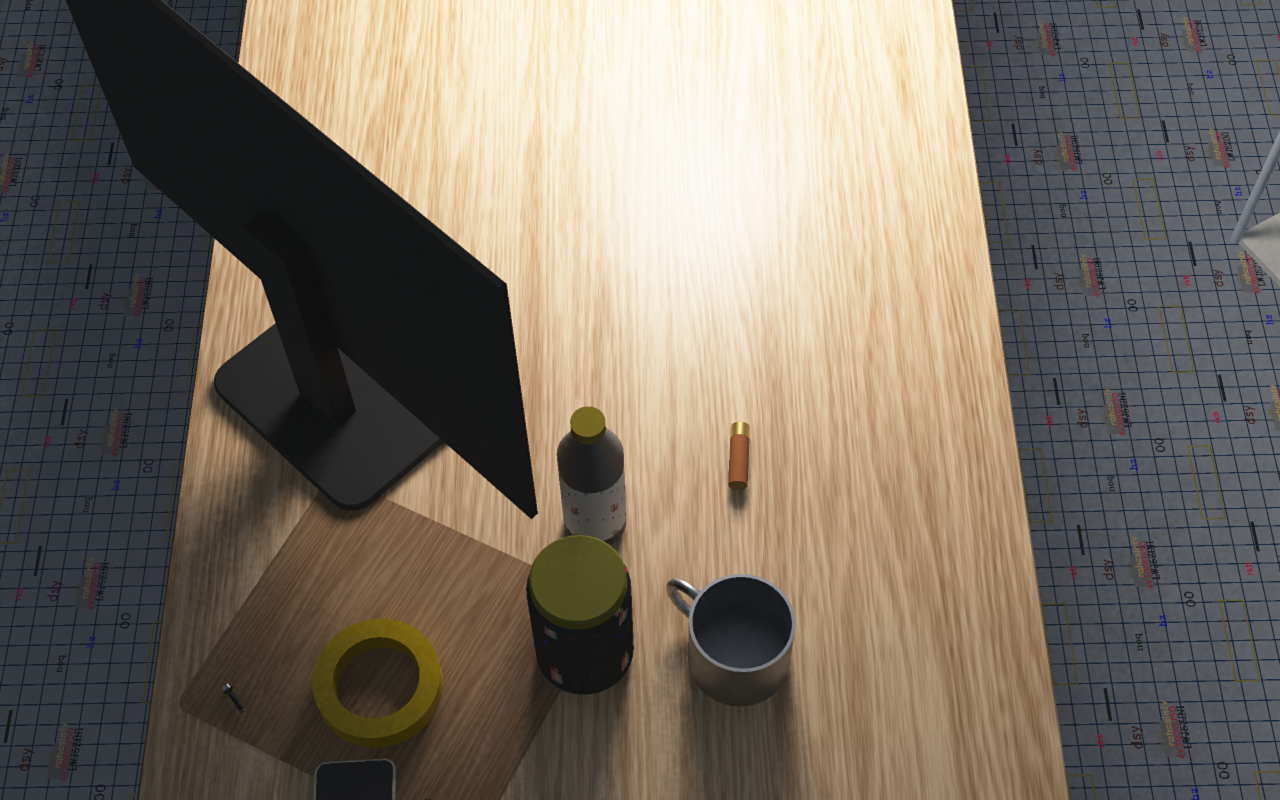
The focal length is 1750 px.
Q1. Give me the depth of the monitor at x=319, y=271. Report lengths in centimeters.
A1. 149 cm.

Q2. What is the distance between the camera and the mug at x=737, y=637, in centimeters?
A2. 157 cm.

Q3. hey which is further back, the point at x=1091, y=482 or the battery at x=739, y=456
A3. The point at x=1091, y=482.

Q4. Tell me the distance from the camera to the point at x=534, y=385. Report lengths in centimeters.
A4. 172 cm.

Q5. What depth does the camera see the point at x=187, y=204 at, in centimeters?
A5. 166 cm.

